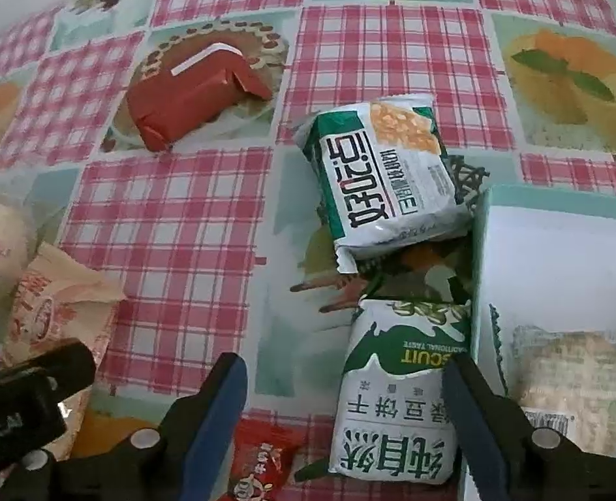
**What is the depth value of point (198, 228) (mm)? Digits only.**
187

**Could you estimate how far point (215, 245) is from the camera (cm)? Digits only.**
18.1

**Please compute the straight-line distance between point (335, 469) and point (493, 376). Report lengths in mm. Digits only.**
62

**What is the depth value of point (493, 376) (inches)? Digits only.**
4.8

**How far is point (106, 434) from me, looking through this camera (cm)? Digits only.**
15.1

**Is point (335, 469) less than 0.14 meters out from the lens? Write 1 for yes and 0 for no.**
1

